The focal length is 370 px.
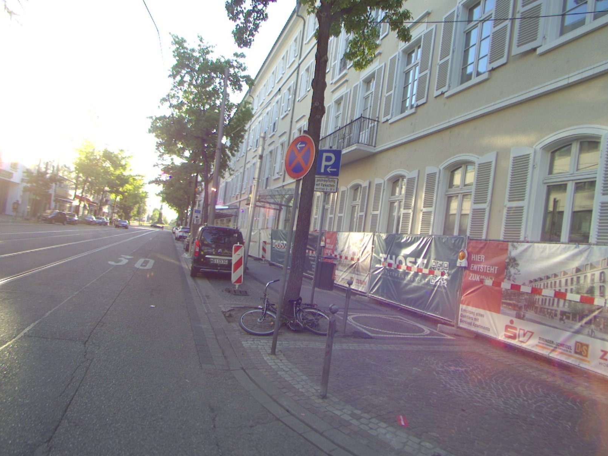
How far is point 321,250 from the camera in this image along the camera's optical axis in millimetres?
14589

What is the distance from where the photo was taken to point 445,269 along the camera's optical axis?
8.41 metres

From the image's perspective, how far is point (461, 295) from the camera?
797 centimetres

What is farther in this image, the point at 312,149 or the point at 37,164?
the point at 37,164

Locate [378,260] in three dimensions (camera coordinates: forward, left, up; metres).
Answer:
(10.86, -2.14, -0.89)

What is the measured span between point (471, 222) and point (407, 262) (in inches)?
70.9

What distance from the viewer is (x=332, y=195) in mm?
8252

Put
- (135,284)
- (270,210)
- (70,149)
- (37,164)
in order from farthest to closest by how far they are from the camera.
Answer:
(70,149)
(37,164)
(270,210)
(135,284)

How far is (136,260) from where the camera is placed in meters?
15.6

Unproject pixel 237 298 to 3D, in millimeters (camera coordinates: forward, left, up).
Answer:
(9752, 1743, -1769)

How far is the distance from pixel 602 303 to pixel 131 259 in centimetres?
1570

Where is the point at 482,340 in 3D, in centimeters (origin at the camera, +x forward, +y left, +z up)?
(776, -367, -223)

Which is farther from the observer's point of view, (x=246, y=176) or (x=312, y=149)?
(x=246, y=176)

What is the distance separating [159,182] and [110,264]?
46.6 meters

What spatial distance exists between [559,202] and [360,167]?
7522 mm

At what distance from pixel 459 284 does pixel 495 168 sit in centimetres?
255

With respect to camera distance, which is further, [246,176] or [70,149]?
[70,149]

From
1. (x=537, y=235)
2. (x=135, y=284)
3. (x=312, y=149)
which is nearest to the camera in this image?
(x=312, y=149)

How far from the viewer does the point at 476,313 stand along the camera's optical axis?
24.5 feet

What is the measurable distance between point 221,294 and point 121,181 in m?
68.5

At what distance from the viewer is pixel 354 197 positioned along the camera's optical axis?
14.9m

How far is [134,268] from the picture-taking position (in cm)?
1290

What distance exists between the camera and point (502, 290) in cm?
701
